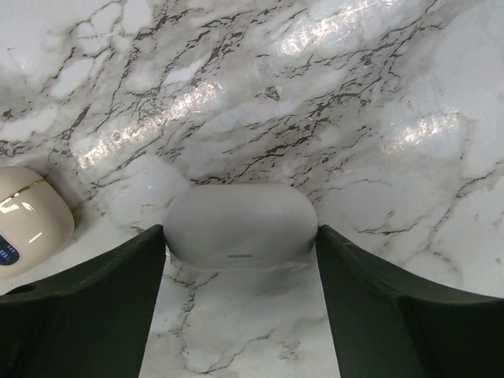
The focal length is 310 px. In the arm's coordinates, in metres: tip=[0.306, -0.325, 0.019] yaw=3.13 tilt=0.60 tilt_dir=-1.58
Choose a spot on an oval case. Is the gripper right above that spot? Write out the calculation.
Oval case: at (240, 227)
Going straight down, the gripper lands at: (240, 231)
Offset right in the image: about 0.001 m
Offset up in the image: about 0.011 m
Image right, in the arm's axes = (cos(yaw), sin(yaw)) = (cos(3.13), sin(3.13)) = (-1.000, 0.012)
Image up, in the arm's axes = (-sin(yaw), cos(yaw)) = (-0.012, -1.000)
Move = offset right * image right + offset up * image up = 0.001 * (-1.000, 0.012) + 0.011 * (-0.012, -1.000) = (-0.001, -0.011) m
Goal = tip + move = (0.306, -0.325) + (-0.001, -0.011) = (0.305, -0.336) m
Distance to move = sqrt((-0.001)^2 + (-0.011)^2) = 0.011 m
Lined up (within 0.02 m)? 0.011 < 0.02, so yes
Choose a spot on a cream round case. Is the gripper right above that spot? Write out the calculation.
Cream round case: at (27, 220)
Going straight down, the gripper lands at: (240, 231)
Offset right in the image: about -0.089 m
Offset up in the image: about 0.013 m
Image right, in the arm's axes = (cos(yaw), sin(yaw)) = (cos(3.13), sin(3.13)) = (-1.000, 0.012)
Image up, in the arm's axes = (-sin(yaw), cos(yaw)) = (-0.012, -1.000)
Move = offset right * image right + offset up * image up = -0.089 * (-1.000, 0.012) + 0.013 * (-0.012, -1.000) = (0.089, -0.014) m
Goal = tip + move = (0.306, -0.325) + (0.089, -0.014) = (0.395, -0.339) m
Distance to move = sqrt(0.089^2 + (-0.014)^2) = 0.090 m
Lined up (within 0.02 m)? 0.090 >= 0.02, so no
